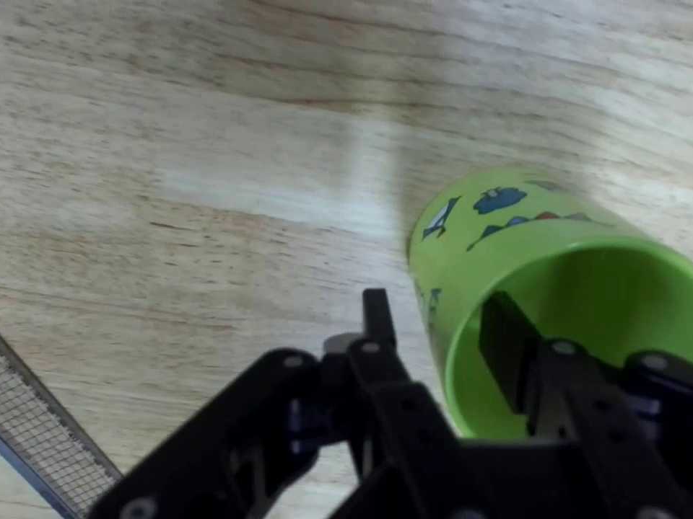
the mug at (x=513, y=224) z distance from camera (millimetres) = 173
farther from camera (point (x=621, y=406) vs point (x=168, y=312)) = point (x=168, y=312)
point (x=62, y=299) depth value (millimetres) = 257
